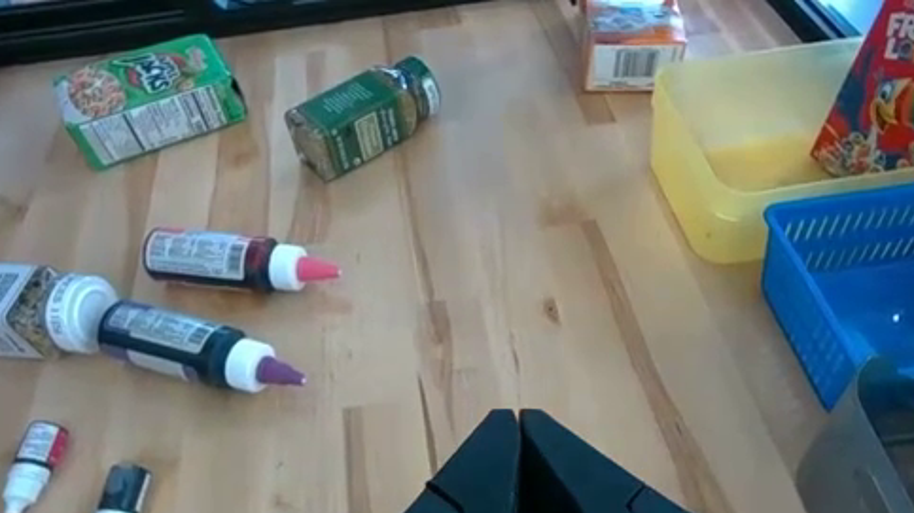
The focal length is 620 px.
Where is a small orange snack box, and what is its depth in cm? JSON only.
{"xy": [634, 38], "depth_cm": 45.5}
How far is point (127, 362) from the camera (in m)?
0.362
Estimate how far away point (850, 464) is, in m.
0.247
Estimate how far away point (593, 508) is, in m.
0.069
